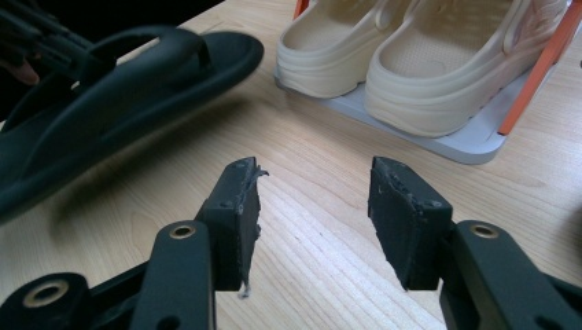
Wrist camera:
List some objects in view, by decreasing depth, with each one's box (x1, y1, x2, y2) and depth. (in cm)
1. beige clog shoe: [276, 0, 417, 98]; 25.9 cm
2. beige clog shoe: [365, 0, 567, 138]; 25.0 cm
3. white orange shoe rack: [294, 0, 582, 165]; 23.1 cm

